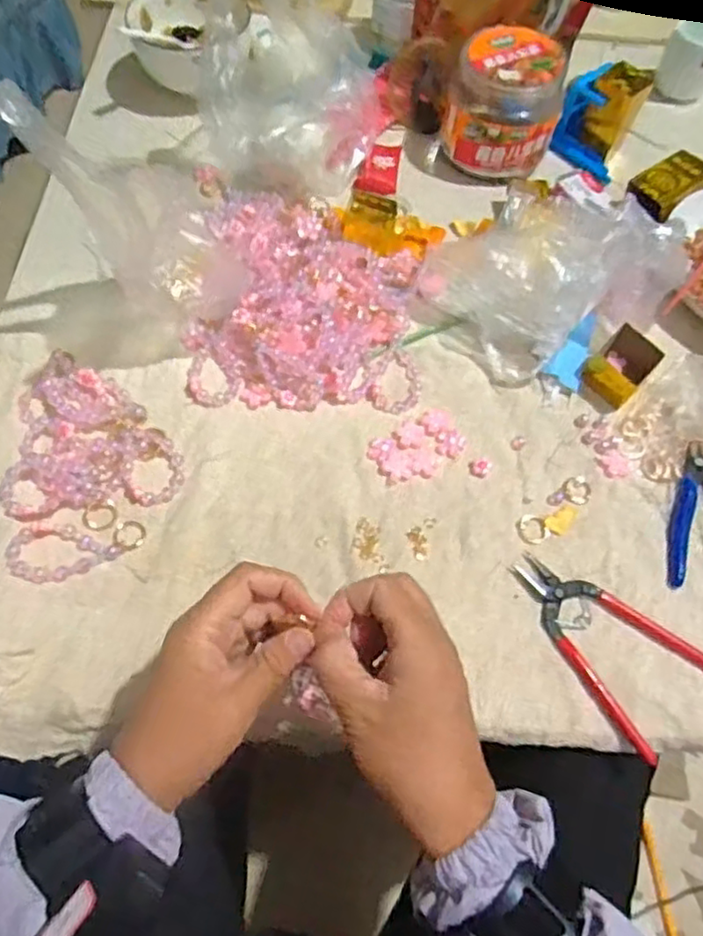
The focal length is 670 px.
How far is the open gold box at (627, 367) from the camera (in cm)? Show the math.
Edges: (644, 336), (592, 396)
Actual span: about 6.6 cm
Apparent span = sqrt((644 - 592)^2 + (396 - 336)^2) = 79 px
Distance = focal length * actual span / apparent span = 670 * 6.6 / 79 = 56.0 cm
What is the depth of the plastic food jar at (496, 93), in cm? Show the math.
Edges: (502, 24), (502, 180)
Actual span: about 14.9 cm
Apparent span = 180 - 24 = 156 px
Distance = focal length * actual span / apparent span = 670 * 14.9 / 156 = 64.0 cm
